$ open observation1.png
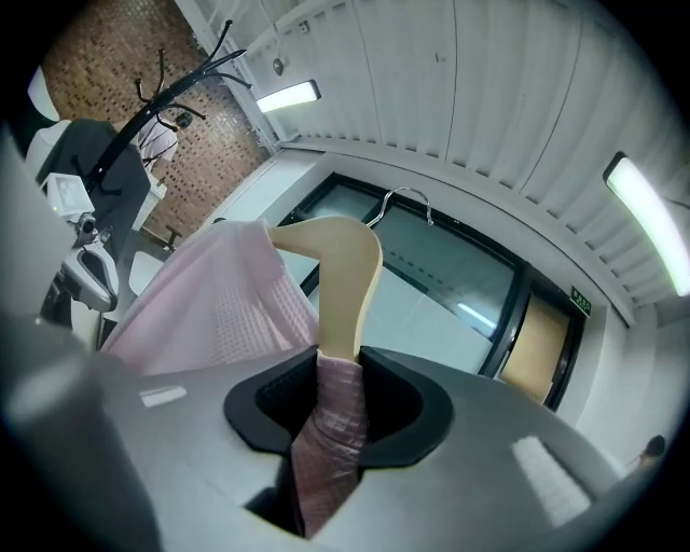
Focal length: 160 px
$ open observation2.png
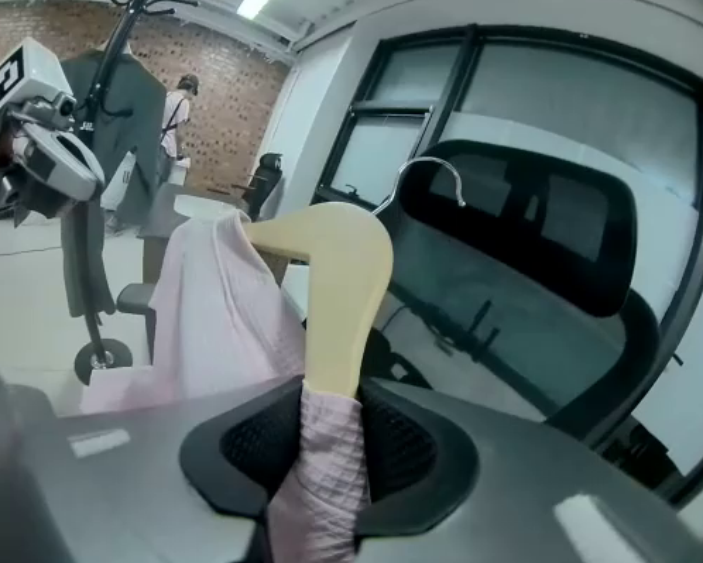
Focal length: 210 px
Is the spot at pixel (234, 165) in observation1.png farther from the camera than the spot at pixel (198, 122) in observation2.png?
yep
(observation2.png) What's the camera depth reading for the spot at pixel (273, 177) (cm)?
176 cm
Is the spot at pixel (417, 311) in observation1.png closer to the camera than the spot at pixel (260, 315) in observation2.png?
nope
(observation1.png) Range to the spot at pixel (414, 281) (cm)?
137 cm
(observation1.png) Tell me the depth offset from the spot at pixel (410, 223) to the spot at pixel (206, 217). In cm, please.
57 cm
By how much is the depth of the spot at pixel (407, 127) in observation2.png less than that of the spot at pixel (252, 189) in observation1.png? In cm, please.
79 cm
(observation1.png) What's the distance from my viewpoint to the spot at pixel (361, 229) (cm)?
12 cm
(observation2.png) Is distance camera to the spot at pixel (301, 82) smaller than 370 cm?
yep
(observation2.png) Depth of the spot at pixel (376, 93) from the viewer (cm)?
158 cm
